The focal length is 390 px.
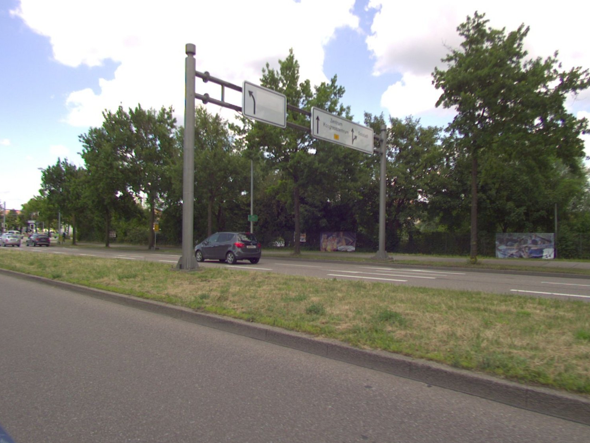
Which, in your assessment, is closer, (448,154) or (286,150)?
(448,154)

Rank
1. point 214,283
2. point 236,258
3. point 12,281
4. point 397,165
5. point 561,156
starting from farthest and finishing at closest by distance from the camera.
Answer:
1. point 397,165
2. point 236,258
3. point 561,156
4. point 12,281
5. point 214,283

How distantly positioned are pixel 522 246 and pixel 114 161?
33026mm

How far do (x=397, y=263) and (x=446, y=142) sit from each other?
21.5 feet

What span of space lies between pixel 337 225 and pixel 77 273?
22.8m

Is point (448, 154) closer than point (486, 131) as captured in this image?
No

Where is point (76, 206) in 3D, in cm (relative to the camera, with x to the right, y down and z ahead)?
(-2708, -181, 4908)

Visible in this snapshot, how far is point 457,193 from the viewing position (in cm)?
2698

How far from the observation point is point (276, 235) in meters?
37.2

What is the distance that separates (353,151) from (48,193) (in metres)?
44.0

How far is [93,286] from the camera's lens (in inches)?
369

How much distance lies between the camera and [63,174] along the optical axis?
164ft

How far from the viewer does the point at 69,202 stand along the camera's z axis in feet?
163

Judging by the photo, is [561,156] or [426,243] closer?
[561,156]

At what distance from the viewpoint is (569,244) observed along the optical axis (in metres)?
24.6

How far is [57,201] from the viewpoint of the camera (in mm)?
50726

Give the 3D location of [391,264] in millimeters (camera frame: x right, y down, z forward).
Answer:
(4739, 2080, 19416)

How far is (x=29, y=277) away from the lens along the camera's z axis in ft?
39.5

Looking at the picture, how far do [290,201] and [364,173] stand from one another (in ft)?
21.4

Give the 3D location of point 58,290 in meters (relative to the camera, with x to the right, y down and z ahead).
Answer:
(-5.93, 1.68, 9.90)

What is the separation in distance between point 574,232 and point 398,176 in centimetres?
1183

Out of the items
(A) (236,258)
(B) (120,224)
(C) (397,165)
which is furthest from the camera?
(B) (120,224)

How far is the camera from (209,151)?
1136 inches
